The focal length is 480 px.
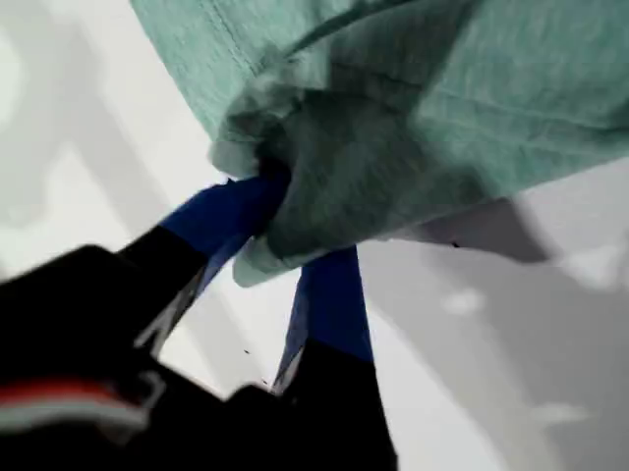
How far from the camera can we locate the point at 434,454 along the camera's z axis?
7.06 inches

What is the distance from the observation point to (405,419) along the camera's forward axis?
0.18m

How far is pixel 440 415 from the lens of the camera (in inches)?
6.67

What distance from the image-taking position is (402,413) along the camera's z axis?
177 mm

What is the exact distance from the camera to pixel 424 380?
0.542 ft

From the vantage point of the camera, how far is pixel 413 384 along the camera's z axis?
168mm
